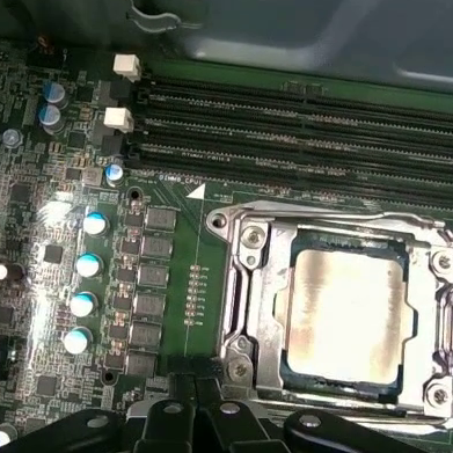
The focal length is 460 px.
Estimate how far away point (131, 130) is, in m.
0.167
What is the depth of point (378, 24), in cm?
15.0
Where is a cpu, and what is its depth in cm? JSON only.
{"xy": [344, 315], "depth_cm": 16.1}
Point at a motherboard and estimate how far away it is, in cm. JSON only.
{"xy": [26, 220], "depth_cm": 17.4}
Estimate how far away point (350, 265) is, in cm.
16.4
